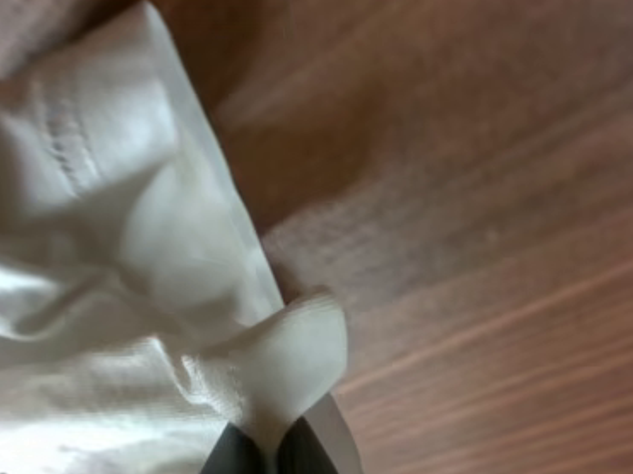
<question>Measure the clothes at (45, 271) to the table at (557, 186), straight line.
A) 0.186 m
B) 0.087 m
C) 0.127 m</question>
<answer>C</answer>
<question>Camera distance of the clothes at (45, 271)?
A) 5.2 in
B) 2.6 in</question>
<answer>A</answer>
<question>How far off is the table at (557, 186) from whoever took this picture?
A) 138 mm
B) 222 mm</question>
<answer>A</answer>
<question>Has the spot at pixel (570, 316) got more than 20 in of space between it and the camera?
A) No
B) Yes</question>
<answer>A</answer>
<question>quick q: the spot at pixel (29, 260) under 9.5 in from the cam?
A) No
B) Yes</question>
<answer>B</answer>
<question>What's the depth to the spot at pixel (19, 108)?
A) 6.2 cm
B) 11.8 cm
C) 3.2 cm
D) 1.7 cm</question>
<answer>B</answer>
